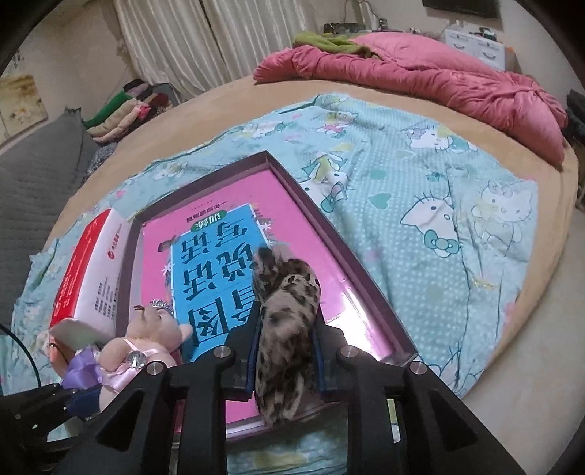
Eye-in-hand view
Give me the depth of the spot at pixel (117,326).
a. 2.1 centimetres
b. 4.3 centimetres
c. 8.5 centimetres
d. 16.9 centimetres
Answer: d
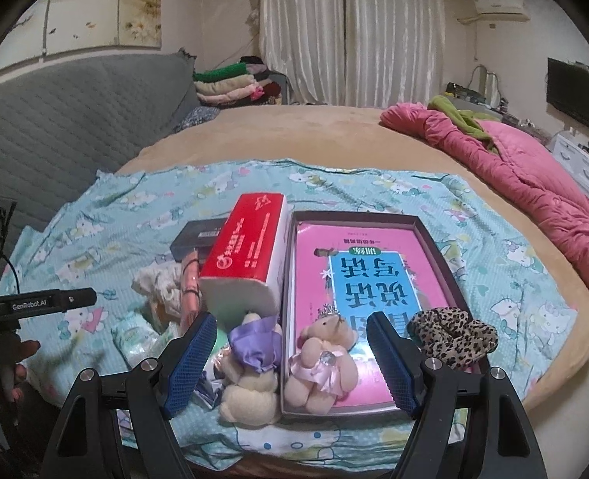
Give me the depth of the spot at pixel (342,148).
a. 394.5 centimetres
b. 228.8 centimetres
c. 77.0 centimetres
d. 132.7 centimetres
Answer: c
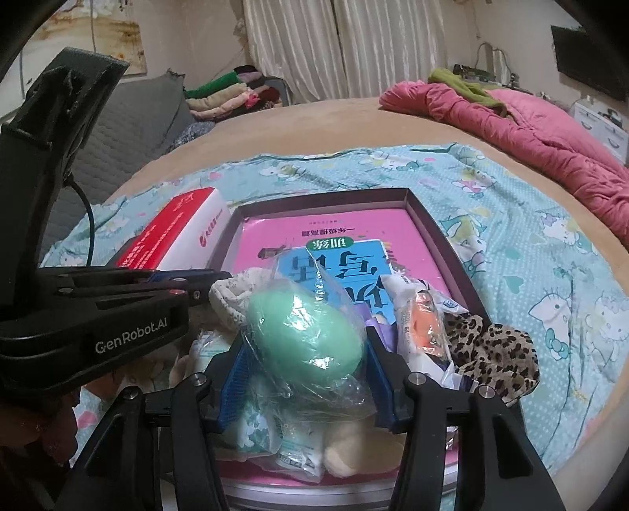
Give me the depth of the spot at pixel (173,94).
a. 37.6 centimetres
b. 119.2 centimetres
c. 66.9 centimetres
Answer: b
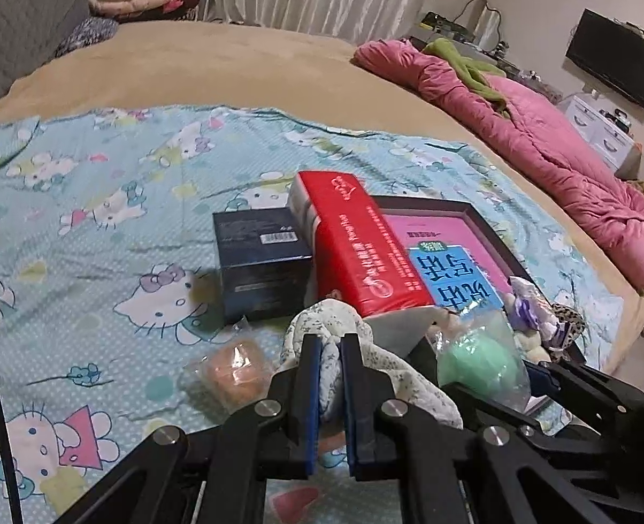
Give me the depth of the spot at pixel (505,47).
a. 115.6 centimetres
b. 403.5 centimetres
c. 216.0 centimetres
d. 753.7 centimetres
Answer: c
